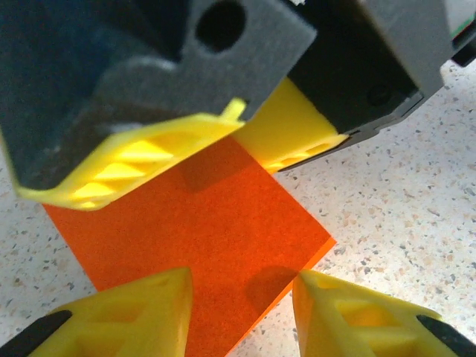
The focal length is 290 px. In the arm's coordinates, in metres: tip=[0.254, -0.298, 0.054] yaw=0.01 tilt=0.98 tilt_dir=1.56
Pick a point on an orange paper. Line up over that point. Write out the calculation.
Orange paper: at (216, 216)
Going straight down, the gripper lands at: (241, 284)
Error right in the picture: about -0.009 m
Error up in the picture: about 0.022 m
Picture right, in the arm's axes = (cos(yaw), sin(yaw)) = (cos(0.01), sin(0.01)) = (1.000, 0.010)
Picture up, in the arm's axes = (-sin(yaw), cos(yaw)) = (-0.010, 1.000)
Move = error right * picture right + error up * picture up = -0.009 * (1.000, 0.010) + 0.022 * (-0.010, 1.000) = (-0.009, 0.022) m
Target = tip + move = (0.254, -0.298) + (-0.009, 0.022) = (0.245, -0.276) m
Distance to move = sqrt((-0.009)^2 + 0.022^2) = 0.024 m
Lined up before the move (within 0.02 m)? 0.024 >= 0.02, so no
